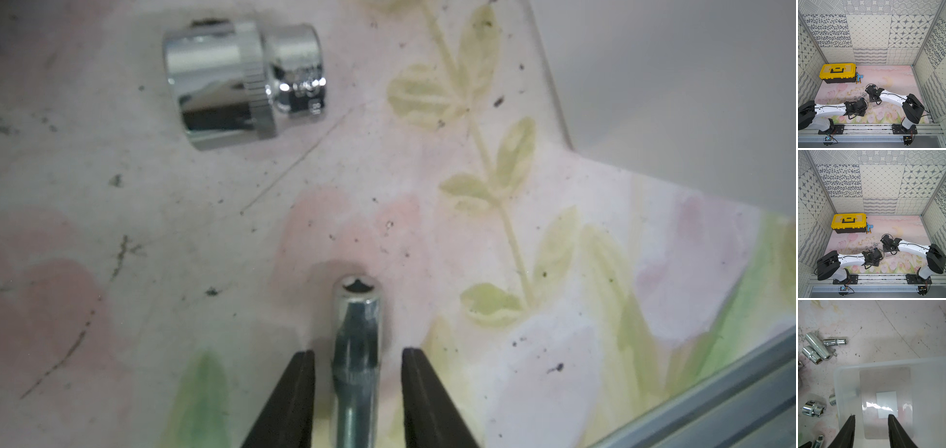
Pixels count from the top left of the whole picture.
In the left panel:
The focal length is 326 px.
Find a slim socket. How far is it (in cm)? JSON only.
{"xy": [355, 375], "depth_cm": 9.2}
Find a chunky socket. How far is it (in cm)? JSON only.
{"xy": [246, 83], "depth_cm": 6.3}
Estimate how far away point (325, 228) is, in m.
0.096
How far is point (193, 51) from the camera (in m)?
0.061
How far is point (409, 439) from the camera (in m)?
0.089
